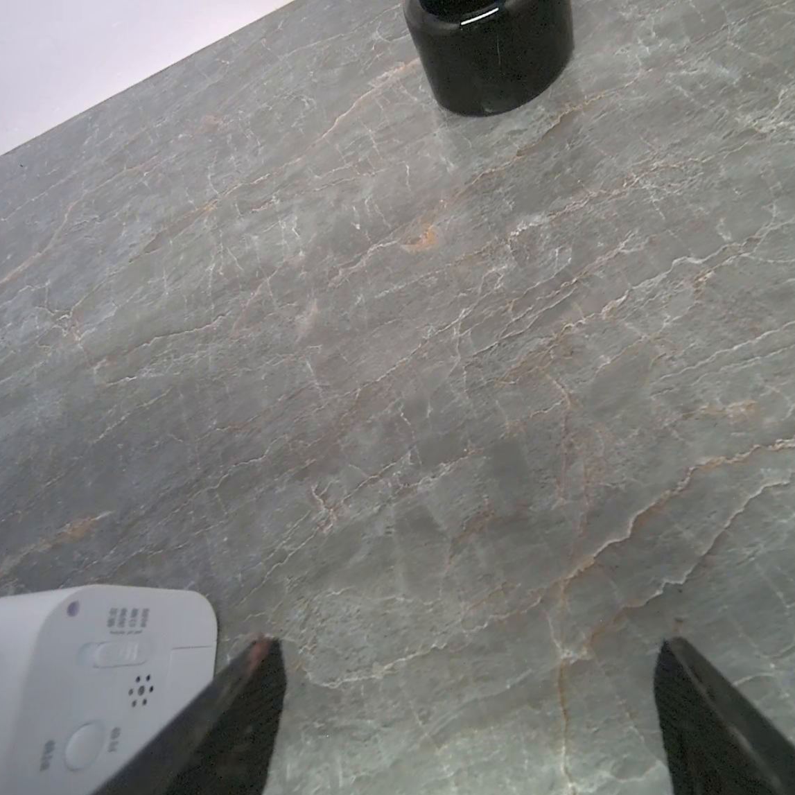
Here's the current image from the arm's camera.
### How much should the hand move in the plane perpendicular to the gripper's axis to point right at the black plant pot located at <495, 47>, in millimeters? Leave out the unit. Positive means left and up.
(-14, 135)

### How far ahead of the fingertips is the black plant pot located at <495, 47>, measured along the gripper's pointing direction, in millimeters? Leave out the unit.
233

